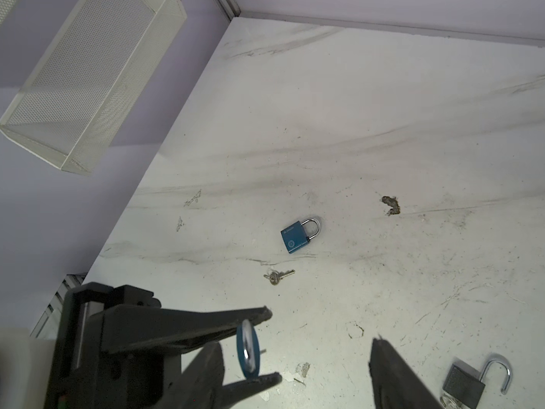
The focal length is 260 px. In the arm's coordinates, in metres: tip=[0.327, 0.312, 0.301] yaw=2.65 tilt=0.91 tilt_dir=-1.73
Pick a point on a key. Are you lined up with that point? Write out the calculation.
Key: pixel (279, 276)
Going straight down, the gripper lands at: (375, 325)
Error right in the image ~ -0.136 m
Error up in the image ~ 0.066 m
Image right, in the arm's axes = (cos(yaw), sin(yaw)) = (cos(2.65), sin(2.65)) = (-0.882, 0.472)
Image up, in the arm's axes = (-sin(yaw), cos(yaw)) = (-0.472, -0.882)
Move = error right * image right + error up * image up = -0.136 * (-0.882, 0.472) + 0.066 * (-0.472, -0.882) = (0.089, -0.122) m
Target = tip + move = (0.327, 0.312) + (0.089, -0.122) = (0.416, 0.190) m
Length of the move = sqrt(0.089**2 + (-0.122)**2) = 0.151 m
Lined up (within 0.02 m)? 0.151 >= 0.02, so no
